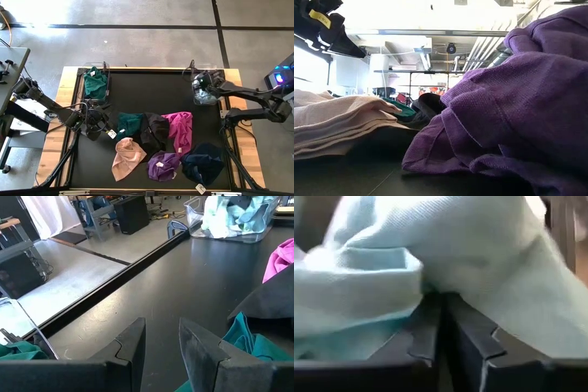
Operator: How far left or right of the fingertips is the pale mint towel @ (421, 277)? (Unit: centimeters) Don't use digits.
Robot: left one centimetre
